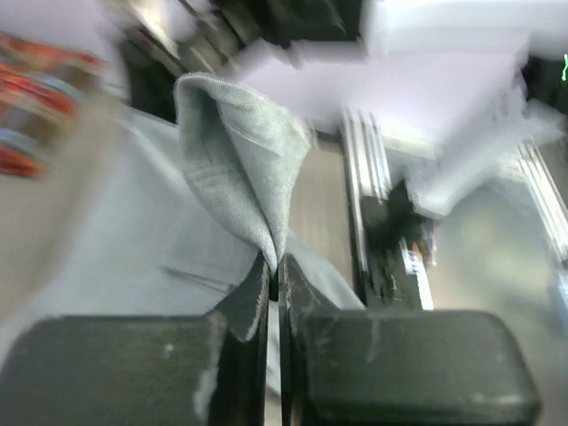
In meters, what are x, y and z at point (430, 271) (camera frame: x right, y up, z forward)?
(0.260, -0.100, 0.618)

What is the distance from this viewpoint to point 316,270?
518 mm

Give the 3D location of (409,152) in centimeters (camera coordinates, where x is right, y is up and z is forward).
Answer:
(27.3, 13.7, 76.0)

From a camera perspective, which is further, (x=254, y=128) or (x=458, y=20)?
(x=458, y=20)

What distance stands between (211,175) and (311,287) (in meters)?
0.084

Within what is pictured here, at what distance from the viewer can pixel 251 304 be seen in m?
0.088

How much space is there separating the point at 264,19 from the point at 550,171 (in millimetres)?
916

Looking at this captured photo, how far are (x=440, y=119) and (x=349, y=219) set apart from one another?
38.5cm

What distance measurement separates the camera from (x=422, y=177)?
1.593 feet

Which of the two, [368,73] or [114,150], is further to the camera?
[368,73]

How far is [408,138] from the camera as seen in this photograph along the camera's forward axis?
0.781m

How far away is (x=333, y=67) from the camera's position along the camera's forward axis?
68.3 cm

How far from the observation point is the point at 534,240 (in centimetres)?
73.9

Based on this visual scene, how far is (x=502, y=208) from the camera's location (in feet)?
2.502

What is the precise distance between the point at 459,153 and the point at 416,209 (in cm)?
10.3

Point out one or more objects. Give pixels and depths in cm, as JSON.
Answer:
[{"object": "grey shirt", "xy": [232, 169], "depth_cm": 16.4}]

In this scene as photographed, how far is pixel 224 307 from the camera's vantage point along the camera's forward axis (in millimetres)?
87

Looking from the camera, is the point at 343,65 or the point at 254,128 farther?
the point at 343,65
